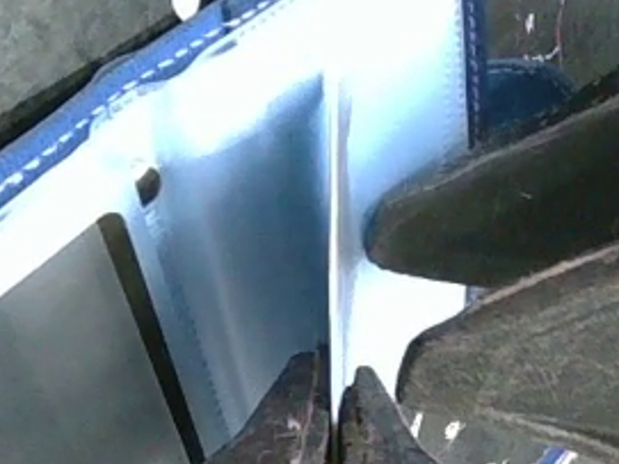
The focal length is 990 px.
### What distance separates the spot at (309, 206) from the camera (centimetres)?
16.2cm

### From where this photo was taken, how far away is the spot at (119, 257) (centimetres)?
13.6cm

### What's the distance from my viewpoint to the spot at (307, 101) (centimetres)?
15.2cm

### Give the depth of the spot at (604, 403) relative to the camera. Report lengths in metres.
0.146m

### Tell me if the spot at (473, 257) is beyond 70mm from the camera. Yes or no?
Yes

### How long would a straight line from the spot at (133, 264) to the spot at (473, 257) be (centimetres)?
6.8cm

